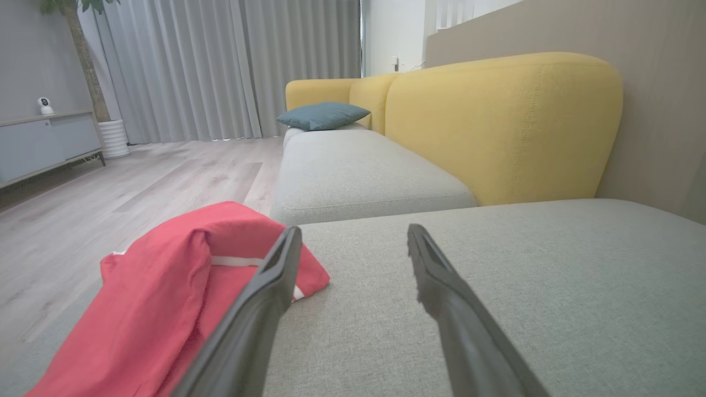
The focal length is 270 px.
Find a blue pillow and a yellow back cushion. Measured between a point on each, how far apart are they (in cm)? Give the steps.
Blue pillow: at (327, 114), depth ≈ 169.9 cm
Yellow back cushion: at (508, 119), depth ≈ 65.4 cm
Difference in the image plane ≈ 66.6 cm
Depth difference = 169.9 − 65.4 = 104.5 cm
Total distance = √(difference in the image plane² + depth difference²) = √(66.6² + 104.5²) = 123.9 cm
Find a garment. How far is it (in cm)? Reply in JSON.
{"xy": [167, 294], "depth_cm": 19.4}
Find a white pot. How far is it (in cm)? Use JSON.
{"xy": [111, 128], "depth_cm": 255.6}
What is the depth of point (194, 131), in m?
3.412
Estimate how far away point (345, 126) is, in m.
1.803
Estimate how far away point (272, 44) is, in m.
3.210
